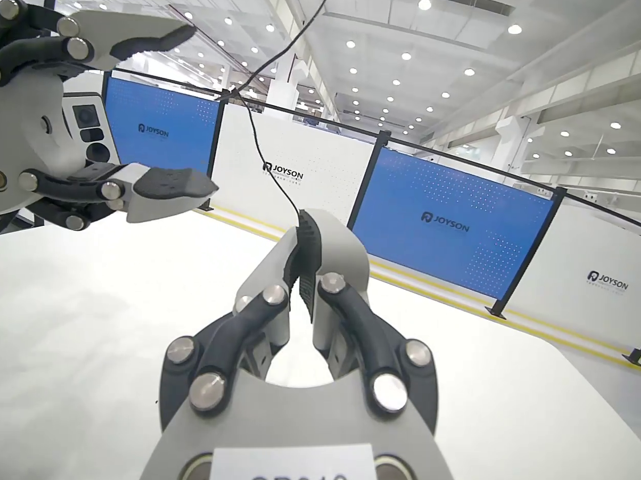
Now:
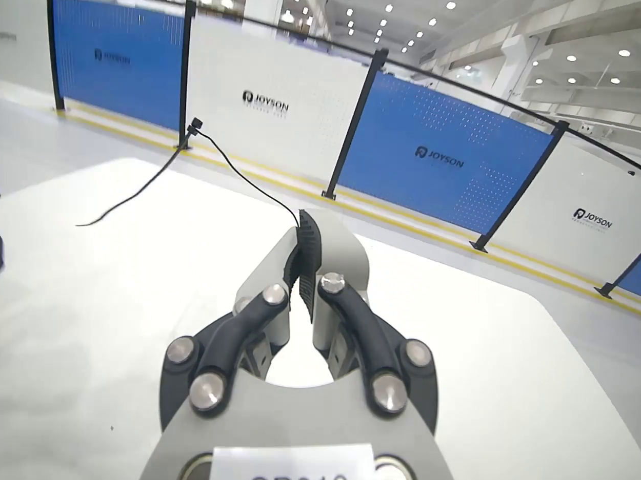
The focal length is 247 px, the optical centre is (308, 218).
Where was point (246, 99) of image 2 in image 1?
[266, 169]
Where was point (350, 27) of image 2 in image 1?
[356, 114]
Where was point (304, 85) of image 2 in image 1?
[317, 158]
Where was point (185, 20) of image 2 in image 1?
[220, 105]
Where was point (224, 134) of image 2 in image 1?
[242, 199]
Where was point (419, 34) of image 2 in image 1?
[418, 119]
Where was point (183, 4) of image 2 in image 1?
[215, 91]
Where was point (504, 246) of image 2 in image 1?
[522, 312]
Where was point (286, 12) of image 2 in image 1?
[302, 103]
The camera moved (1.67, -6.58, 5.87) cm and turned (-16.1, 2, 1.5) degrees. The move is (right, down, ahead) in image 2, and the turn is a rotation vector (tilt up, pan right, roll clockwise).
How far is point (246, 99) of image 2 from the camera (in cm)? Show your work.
Same point in image 1: (266, 169)
Lens distortion: small
Corrected for the turn = (266, 169) rotated by (16.1, -2, -1.5) degrees = (250, 91)
Disparity in y = 91 − 99 = -8 px, too small to triangulate
Depth ≈ 204.2 cm
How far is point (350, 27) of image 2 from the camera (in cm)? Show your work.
Same point in image 1: (356, 114)
Lens distortion: too large to triangulate
Depth ≈ 548.8 cm
